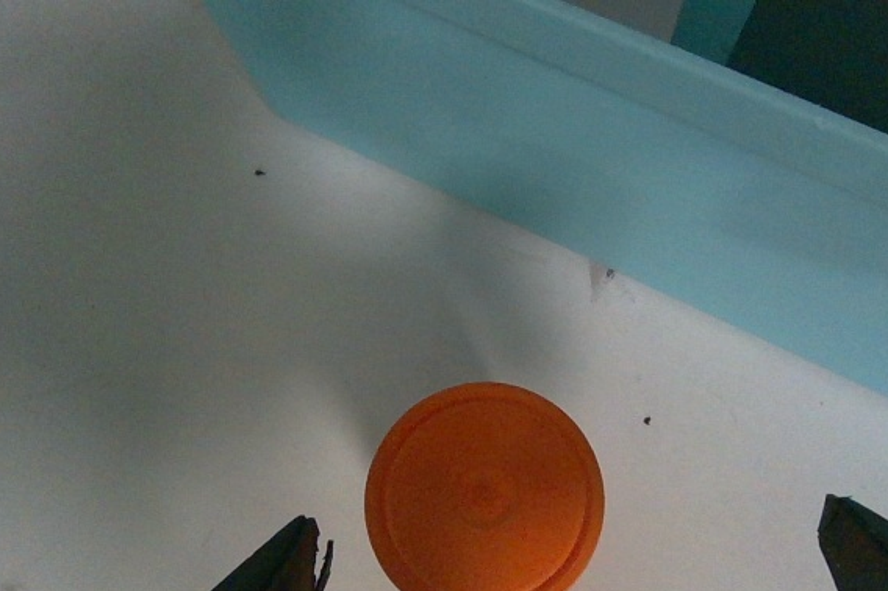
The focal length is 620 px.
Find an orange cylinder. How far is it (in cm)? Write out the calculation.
Location: (482, 501)
Edge pixels: (399, 588), (568, 419)
Size in the image = sqrt((568 - 399)^2 + (588 - 419)^2) = 239 px
Physical size: about 4.5 cm
Distance = focal length * physical size / size in the image = 620 * 4.5 / 239 = 11.7 cm
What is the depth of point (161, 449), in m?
0.198
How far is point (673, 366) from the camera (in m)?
0.210
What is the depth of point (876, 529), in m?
0.090
